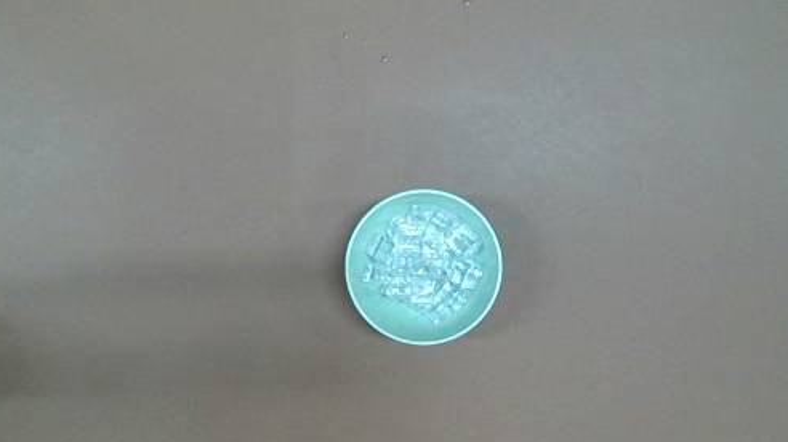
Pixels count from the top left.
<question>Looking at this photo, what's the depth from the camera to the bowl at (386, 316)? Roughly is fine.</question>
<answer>Close to 22 inches.</answer>
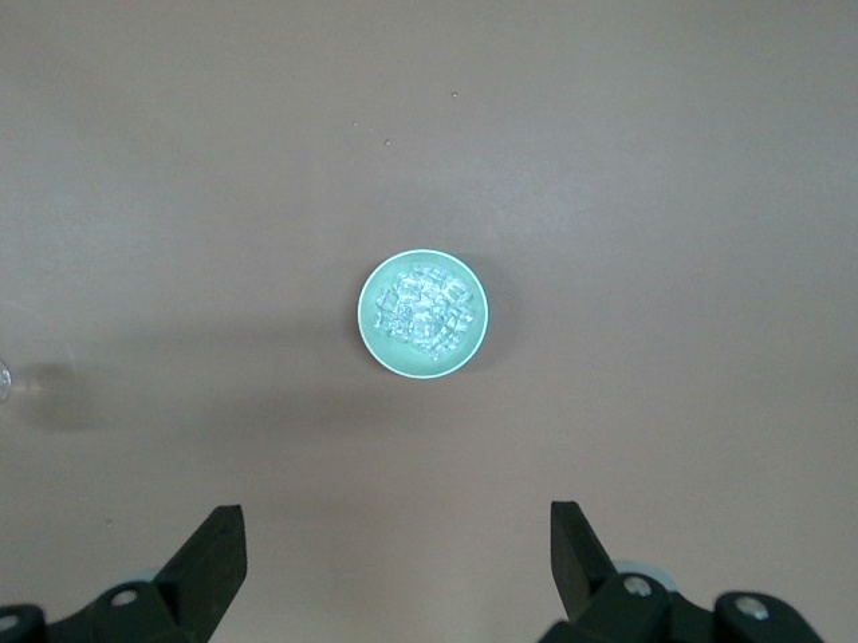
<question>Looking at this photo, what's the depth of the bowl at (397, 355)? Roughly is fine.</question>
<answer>Close to 22 inches.</answer>
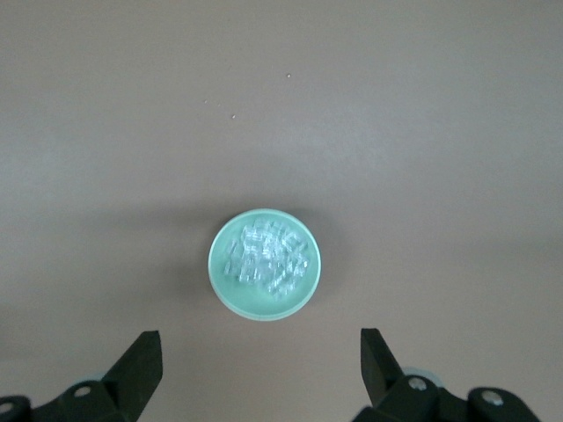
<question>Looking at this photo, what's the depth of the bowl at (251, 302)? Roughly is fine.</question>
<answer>Close to 17 inches.</answer>
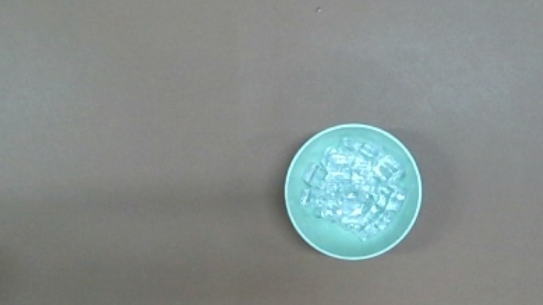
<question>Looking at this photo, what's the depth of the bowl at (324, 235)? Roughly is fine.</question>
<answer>Close to 22 inches.</answer>
